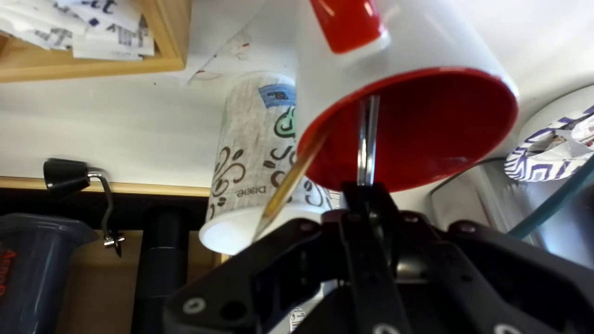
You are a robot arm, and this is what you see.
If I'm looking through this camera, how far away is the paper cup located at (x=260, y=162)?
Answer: 0.195m.
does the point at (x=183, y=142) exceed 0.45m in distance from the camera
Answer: No.
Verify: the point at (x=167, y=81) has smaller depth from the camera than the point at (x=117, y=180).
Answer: Yes.
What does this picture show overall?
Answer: A black gripper reaches toward a white cup with a red inside that holds a metal utensil and a wooden stick, with a patterned paper cup and a wooden box of packets nearby.
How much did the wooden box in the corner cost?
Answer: I can't tell its price from the photo.
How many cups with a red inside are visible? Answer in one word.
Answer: One
